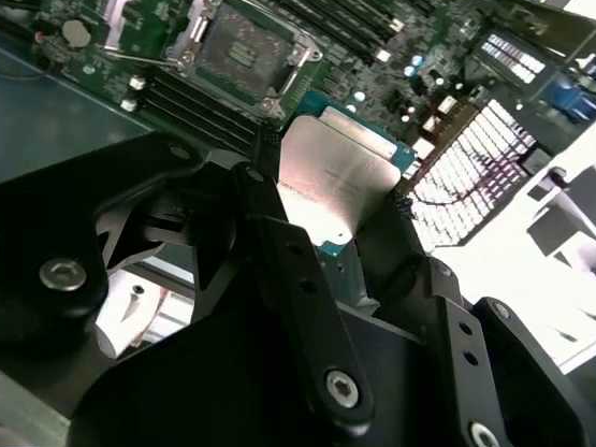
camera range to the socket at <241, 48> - 314 mm
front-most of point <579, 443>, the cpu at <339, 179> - point <579, 443>
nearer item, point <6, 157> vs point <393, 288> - point <393, 288>
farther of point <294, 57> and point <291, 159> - point <294, 57>
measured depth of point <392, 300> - 124 mm
